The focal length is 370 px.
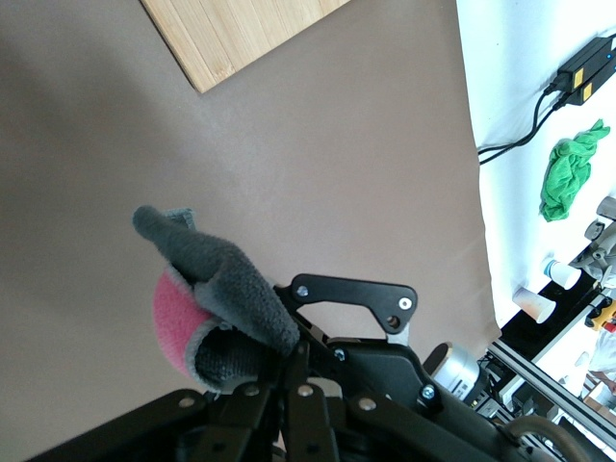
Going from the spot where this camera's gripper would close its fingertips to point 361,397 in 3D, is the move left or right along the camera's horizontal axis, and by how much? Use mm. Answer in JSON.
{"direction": "right", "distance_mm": 26}

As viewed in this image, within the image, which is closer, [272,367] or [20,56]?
[272,367]

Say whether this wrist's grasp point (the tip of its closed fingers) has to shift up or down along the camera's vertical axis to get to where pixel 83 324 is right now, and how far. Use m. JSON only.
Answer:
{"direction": "down", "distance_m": 0.040}

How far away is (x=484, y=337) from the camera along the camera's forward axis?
3.713 feet

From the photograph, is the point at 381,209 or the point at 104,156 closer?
the point at 104,156

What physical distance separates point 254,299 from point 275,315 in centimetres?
1.1

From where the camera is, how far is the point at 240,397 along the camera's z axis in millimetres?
115

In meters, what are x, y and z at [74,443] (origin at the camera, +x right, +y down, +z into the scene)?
(-0.060, 0.053, 0.094)

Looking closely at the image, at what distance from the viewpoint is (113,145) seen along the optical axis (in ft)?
1.161

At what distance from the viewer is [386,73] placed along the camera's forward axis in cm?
48.3

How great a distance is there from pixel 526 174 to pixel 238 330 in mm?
835

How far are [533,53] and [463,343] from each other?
0.758 m

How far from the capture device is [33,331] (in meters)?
0.395

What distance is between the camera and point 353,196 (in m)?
0.558

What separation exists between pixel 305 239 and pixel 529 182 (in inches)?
22.91

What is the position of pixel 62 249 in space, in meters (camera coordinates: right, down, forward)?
(-0.251, 0.015, 0.373)

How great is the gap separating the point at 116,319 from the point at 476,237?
70.6 centimetres

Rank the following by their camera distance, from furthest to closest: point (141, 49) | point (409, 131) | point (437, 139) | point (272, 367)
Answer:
1. point (437, 139)
2. point (409, 131)
3. point (141, 49)
4. point (272, 367)

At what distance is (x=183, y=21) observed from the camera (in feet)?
1.089

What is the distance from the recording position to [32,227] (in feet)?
1.149

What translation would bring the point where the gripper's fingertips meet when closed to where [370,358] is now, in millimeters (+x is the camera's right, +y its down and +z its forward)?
(38, -5, 8)

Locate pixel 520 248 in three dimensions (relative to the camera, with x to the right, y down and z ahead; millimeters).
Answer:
(544, 36, 964)

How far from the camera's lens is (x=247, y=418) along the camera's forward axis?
4.07 inches

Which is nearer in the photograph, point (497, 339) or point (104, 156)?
point (104, 156)

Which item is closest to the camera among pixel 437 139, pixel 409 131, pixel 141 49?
pixel 141 49

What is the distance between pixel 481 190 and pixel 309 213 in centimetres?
40.3

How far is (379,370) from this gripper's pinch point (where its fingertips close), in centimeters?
4.3
